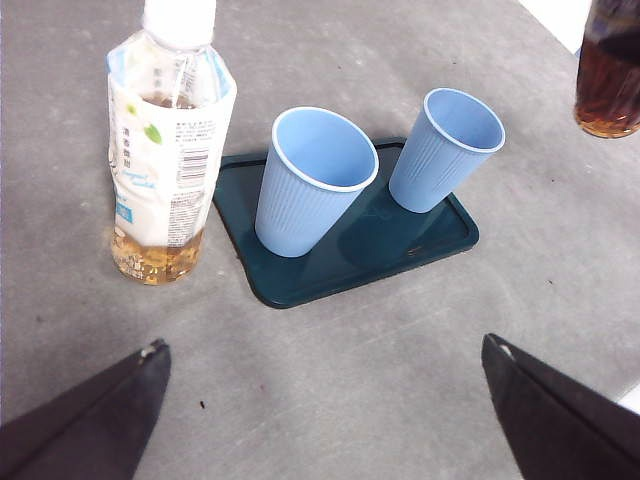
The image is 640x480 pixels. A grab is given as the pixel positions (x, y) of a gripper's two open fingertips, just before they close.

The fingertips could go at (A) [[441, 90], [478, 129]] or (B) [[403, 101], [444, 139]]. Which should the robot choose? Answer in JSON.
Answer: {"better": "B", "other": "slips"}

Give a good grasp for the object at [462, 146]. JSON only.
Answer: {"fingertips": [[405, 124], [486, 169]]}

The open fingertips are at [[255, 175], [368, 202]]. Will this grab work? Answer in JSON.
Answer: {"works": true}

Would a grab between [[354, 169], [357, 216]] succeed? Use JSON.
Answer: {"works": false, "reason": "finger_hits_object"}

